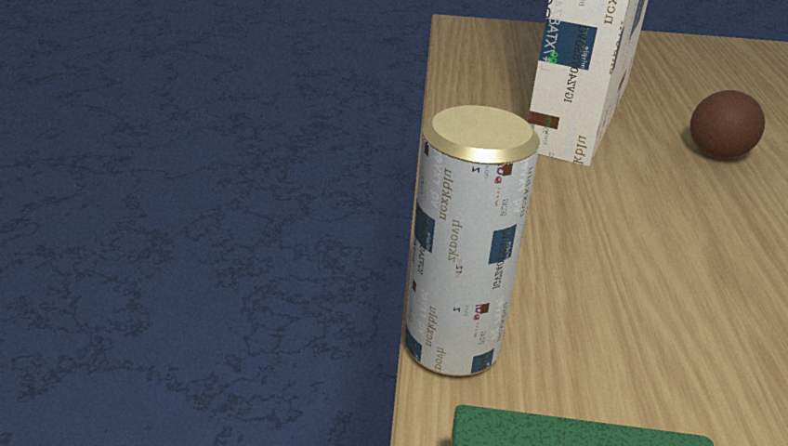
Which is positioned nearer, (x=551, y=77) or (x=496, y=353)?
(x=496, y=353)

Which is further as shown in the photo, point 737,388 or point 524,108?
point 524,108

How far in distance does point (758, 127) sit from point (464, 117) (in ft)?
1.17

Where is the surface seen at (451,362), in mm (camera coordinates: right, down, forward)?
(29, 72, 365)

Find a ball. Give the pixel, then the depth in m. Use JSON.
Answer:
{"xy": [727, 124], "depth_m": 0.568}

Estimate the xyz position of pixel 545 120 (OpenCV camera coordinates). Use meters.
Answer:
(0.122, -0.083, 0.574)

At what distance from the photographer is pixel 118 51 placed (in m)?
2.47

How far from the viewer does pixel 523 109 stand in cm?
66.6

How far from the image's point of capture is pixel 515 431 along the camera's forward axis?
29.7 centimetres

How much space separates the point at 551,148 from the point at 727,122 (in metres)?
0.14

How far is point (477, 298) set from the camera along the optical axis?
0.34 m

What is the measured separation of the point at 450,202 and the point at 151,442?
3.155 feet

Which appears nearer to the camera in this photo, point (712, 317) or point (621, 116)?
point (712, 317)

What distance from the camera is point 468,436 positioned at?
0.29m

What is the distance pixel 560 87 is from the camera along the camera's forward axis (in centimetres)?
55.5

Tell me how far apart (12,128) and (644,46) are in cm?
174.9

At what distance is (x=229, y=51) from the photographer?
2.53 metres

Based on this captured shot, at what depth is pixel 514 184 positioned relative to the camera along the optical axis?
310 millimetres
